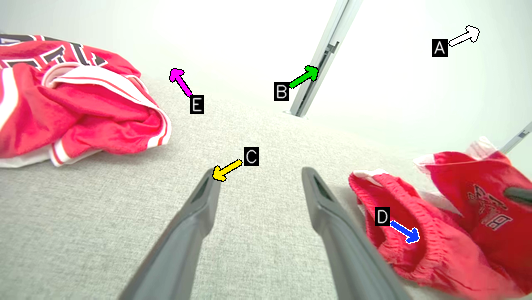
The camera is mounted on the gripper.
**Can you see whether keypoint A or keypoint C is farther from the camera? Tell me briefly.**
As for keypoint A and keypoint C, the farther away is keypoint A.

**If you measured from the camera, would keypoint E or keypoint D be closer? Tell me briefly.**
The nearer to the camera, of keypoint E and keypoint D, is keypoint D.

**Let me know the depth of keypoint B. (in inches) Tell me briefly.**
The camera sees keypoint B at a depth of 26.9 inches.

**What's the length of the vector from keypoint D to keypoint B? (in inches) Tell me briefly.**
The estimated distance from keypoint B to keypoint D is 24.8 inches.

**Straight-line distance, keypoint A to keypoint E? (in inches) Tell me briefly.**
The distance of keypoint A from keypoint E is about 38.8 inches.

